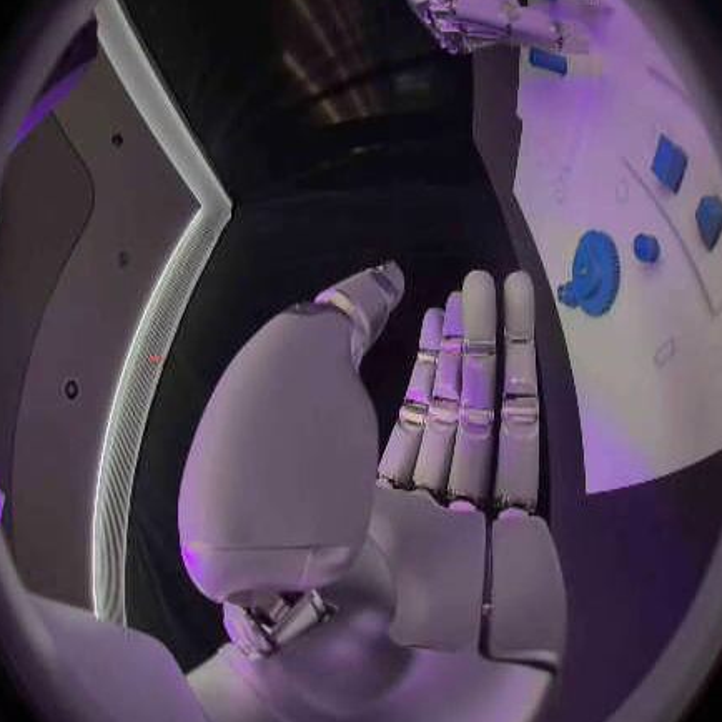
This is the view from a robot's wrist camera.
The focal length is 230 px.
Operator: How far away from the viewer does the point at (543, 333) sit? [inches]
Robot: 10.7 in
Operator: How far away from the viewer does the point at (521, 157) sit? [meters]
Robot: 0.250 m
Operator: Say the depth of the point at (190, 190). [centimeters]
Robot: 123.0 cm
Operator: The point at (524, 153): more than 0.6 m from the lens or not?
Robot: nope
